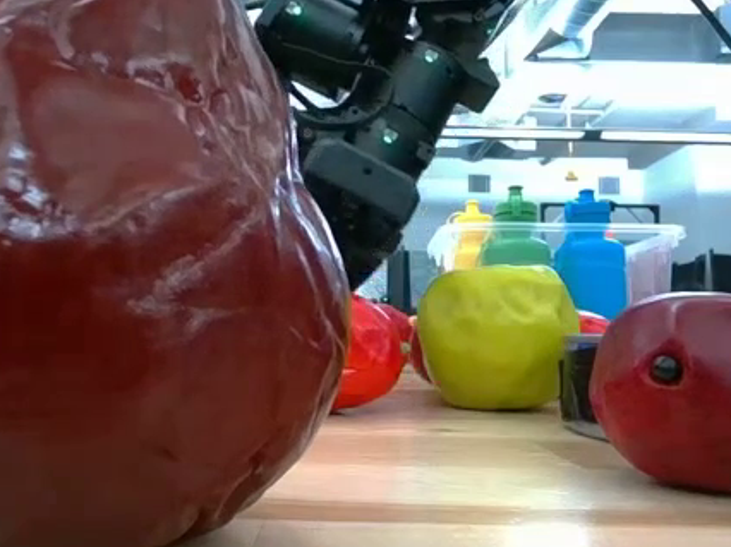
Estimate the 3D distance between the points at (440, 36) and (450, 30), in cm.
1.3
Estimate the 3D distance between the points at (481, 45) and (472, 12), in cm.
4.2
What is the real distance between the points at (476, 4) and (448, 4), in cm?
1.6
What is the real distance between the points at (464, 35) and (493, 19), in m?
0.02
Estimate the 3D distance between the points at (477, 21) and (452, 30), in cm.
1.8
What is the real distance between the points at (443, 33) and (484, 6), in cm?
3.1
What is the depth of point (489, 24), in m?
0.35
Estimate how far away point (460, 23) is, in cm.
34.3
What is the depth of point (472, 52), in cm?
38.2
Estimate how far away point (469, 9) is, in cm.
34.3
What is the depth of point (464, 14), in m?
0.34
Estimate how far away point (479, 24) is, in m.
0.34
